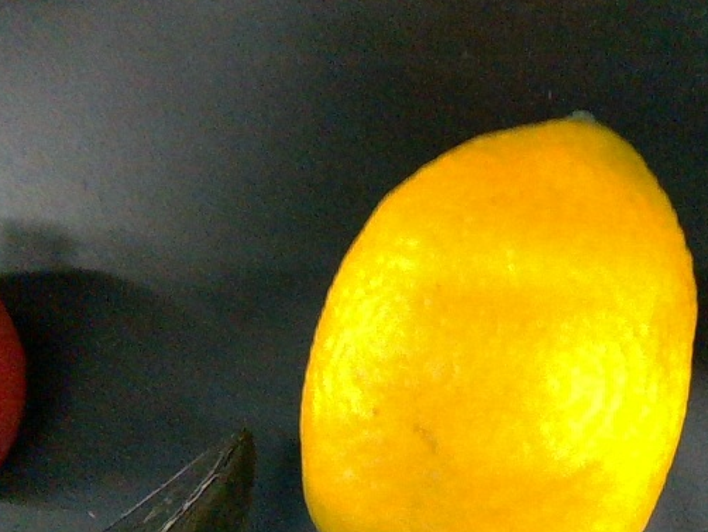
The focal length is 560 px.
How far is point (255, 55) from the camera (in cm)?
14.1
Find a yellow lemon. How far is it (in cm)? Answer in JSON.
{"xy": [497, 381], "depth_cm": 7.0}
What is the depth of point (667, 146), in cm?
12.9
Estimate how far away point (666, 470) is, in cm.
7.9
